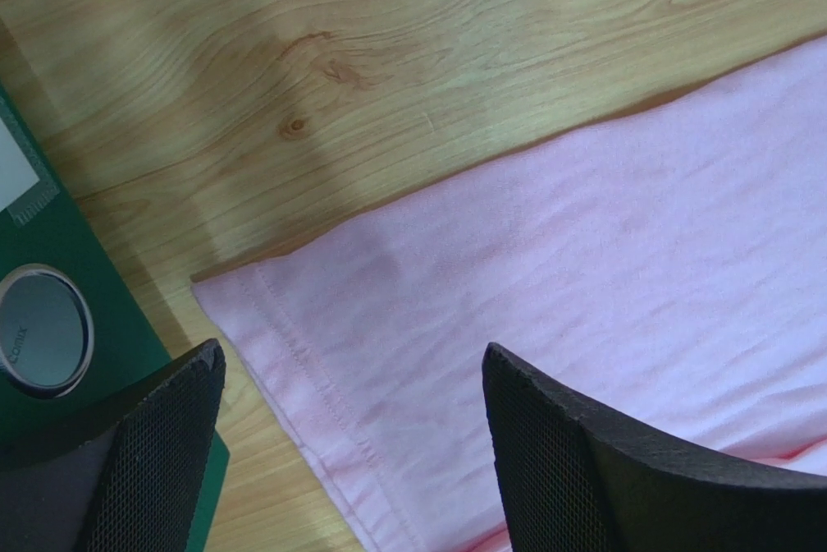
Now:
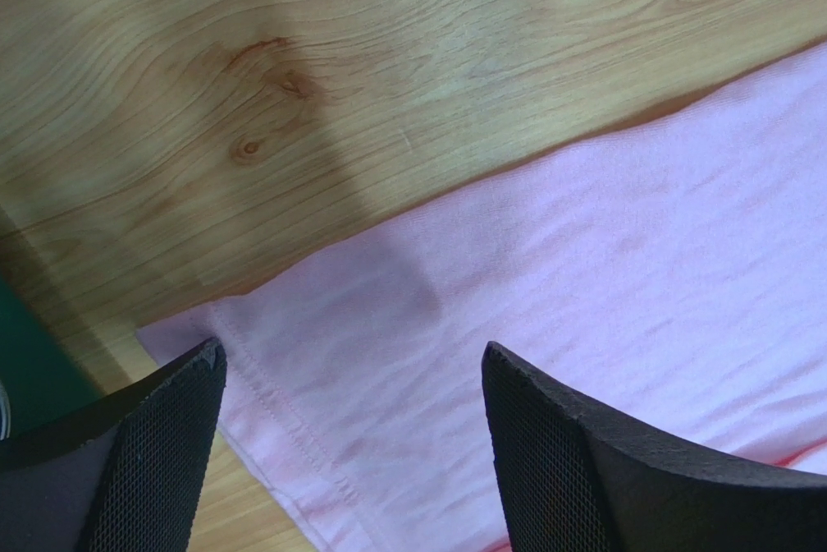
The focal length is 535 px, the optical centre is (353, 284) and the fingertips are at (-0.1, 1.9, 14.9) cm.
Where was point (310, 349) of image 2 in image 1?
[340, 311]
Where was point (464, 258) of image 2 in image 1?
[480, 231]
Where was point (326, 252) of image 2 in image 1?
[358, 220]
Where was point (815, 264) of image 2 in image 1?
[813, 252]
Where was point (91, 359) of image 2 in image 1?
[153, 309]
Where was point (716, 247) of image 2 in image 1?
[715, 231]
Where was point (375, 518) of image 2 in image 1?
[394, 483]
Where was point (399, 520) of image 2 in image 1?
[417, 487]
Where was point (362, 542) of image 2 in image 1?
[381, 507]
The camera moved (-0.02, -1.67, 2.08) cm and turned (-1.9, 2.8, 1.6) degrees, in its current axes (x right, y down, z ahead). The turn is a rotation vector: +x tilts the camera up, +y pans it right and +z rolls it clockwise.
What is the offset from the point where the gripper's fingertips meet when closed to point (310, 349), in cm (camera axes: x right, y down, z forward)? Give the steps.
Same point in image 1: (340, 311)
Lens distortion: small
With the camera's turn undone = (340, 311) rotated by (1.9, -2.8, -1.6) degrees = (314, 294)
Shift in y = 294 - 349 = -55 px
Pixels from centre = 294 - 284 = 10 px
Depth = (focal length × move down - pixels from centre × move ahead) / shift = (535 × (-1.67) - 10 × 2.08) / (-55) = (-893.45 - 20.8) / (-55) = -914.25 / (-55) = 16.6 cm
Right of the camera = (x - centre x) × depth / focal length = (310 - 353) × 16.6 / 535 = -1.3 cm
Down from the camera = (y - centre y) × depth / focal length = (349 - 284) × 16.6 / 535 = 2.0 cm
Offset = (right, down, depth) - fingertips = (-1.3, 2.0, 16.6) - (-0.1, 1.9, 14.9) = (-1.2, 0.1, 1.7) cm
Would the fingertips close on that exact spot? maybe
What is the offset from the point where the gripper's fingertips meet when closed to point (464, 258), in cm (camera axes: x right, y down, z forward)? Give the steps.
Same point in image 1: (480, 231)
Lens distortion: small
With the camera's turn undone = (480, 231) rotated by (1.9, -2.8, -1.6) degrees = (451, 211)
Shift in y = 211 - 258 = -47 px
Pixels from centre = 211 - 284 = -73 px
Depth = (focal length × move down - pixels from centre × move ahead) / shift = (535 × (-1.67) - (-73) × 2.08) / (-47) = (-893.45 - (-151.84)) / (-47) = -741.61 / (-47) = 15.8 cm
Right of the camera = (x - centre x) × depth / focal length = (464 - 353) × 15.8 / 535 = 3.3 cm
Down from the camera = (y - centre y) × depth / focal length = (258 - 284) × 15.8 / 535 = -0.8 cm
Offset = (right, down, depth) - fingertips = (3.3, -0.8, 15.8) - (-0.1, 1.9, 14.9) = (3.4, -2.7, 0.9) cm
Would the fingertips close on that exact spot? no
